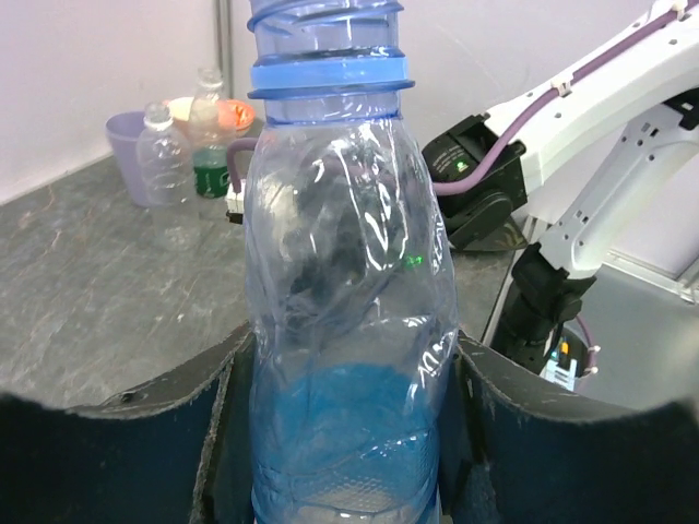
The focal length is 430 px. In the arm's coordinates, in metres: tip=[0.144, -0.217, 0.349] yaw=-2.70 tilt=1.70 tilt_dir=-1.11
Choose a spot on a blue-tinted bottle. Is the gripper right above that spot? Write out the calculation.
Blue-tinted bottle: at (344, 273)
Spot straight below the gripper: below the picture
Offset right in the picture ≈ -0.010 m
Offset up in the picture ≈ -0.040 m, after correcting for the viewing angle (in raw pixels, the point is above the landing spot)
Picture right, in the arm's axes = (cos(yaw), sin(yaw)) = (cos(-2.70), sin(-2.70)) = (-0.904, -0.427)
Picture up, in the arm's axes = (-sin(yaw), cos(yaw)) = (0.427, -0.904)
Move = offset right × picture right + offset up × picture up = -0.010 × (-0.904, -0.427) + (-0.040) × (0.427, -0.904) = (-0.008, 0.040) m
New position = tip + move = (0.144, -0.217) + (-0.008, 0.040) = (0.136, -0.177) m
Distance to move = √((-0.008)² + 0.040²) = 0.041 m
Lined up (within 0.02 m)? 0.041 ≥ 0.02, so no
